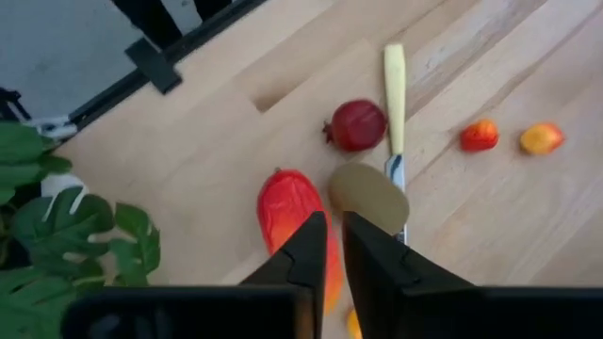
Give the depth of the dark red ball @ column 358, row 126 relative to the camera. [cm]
It's 24.5 cm away.
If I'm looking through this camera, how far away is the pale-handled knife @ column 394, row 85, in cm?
28.4 cm from the camera.
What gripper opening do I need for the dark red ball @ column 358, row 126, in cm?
Around 5.7 cm, I'd say.
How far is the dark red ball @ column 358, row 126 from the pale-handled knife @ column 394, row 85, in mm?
About 72 mm.
